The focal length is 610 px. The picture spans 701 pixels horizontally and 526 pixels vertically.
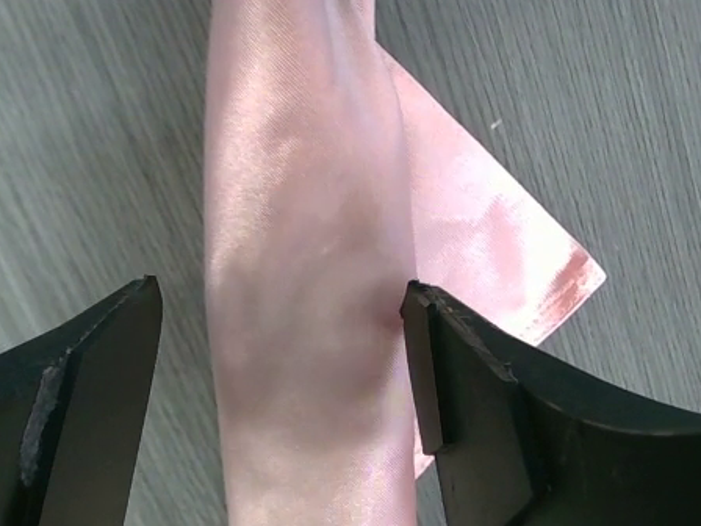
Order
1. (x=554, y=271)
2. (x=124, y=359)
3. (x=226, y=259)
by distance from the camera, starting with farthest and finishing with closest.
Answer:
1. (x=554, y=271)
2. (x=226, y=259)
3. (x=124, y=359)

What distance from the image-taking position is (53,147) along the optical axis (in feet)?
0.500

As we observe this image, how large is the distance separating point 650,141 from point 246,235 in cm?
13.8

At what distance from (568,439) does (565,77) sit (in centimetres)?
14.6

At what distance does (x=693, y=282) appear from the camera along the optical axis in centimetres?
21.9

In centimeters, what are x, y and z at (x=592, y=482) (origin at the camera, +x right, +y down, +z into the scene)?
(2.4, 2.2, 6.5)

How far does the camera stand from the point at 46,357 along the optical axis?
91 millimetres

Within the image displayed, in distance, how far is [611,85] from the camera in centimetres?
19.4

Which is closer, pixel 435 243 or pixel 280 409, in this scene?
pixel 280 409

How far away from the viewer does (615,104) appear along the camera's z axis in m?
0.196

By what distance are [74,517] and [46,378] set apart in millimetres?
25

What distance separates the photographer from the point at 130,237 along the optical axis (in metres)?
0.163

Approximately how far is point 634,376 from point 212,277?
15.4 cm

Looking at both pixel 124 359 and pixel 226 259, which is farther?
pixel 226 259

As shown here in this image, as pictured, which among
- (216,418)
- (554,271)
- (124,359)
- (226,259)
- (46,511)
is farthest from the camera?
(554,271)

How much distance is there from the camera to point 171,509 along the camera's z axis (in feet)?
0.607

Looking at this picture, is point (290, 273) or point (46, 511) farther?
point (290, 273)

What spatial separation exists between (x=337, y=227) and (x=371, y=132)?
2.5cm

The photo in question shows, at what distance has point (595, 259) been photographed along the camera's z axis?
20.6 cm

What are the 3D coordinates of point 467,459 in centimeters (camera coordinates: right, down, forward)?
(2.0, 3.4, 11.0)

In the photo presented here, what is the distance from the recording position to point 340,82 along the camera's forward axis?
5.61 inches

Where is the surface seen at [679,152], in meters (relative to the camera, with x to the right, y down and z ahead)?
(0.106, -0.036, 0.206)
